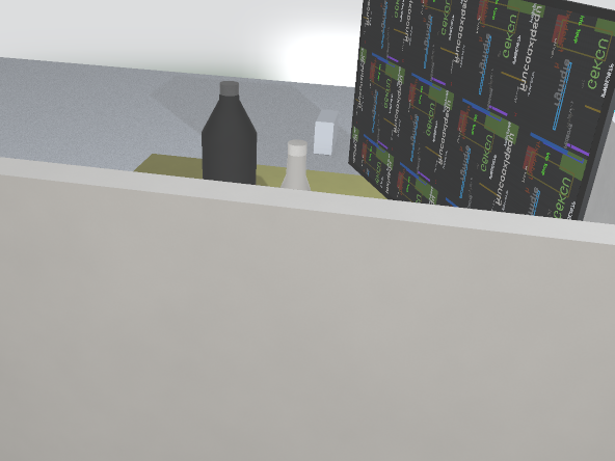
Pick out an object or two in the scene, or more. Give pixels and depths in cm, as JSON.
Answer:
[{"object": "monitor", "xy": [483, 92], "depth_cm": 85.0}]

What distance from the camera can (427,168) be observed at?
1.005 m

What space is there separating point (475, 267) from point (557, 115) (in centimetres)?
52.1

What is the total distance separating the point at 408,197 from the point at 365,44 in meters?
0.304

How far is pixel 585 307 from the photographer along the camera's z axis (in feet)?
0.890

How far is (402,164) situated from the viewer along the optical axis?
1080mm

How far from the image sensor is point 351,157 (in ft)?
4.187

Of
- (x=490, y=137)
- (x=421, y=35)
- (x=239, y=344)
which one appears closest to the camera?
(x=239, y=344)

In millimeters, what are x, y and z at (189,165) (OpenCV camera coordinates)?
(-279, -154, 1510)

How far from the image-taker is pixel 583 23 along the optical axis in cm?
67.8

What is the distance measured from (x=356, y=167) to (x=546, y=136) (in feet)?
1.781

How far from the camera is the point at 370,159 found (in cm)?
119.6

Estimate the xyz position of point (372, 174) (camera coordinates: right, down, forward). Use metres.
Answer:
(0.120, -0.103, 1.194)

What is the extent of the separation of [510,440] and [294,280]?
0.429 ft

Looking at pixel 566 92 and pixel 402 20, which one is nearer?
pixel 566 92

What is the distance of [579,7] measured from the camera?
0.682m

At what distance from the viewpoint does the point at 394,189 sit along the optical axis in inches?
44.00

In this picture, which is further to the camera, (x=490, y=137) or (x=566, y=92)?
(x=490, y=137)
